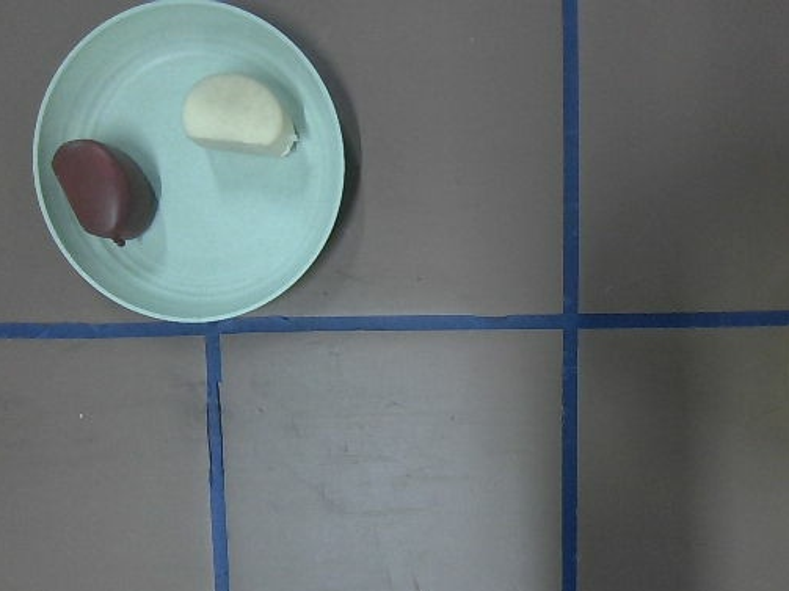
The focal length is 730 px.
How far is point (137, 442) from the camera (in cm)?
50.0
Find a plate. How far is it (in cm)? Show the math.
Location: (243, 220)
Edge pixels: (33, 160), (342, 160)
Span in the image = 342 − 33 = 309 px
Actual span ≈ 19.6 cm
Depth = focal length × actual span ÷ span in the image = 730 × 19.6 ÷ 309 = 46.3 cm
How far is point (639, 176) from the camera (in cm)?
47.1
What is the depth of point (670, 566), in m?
0.494
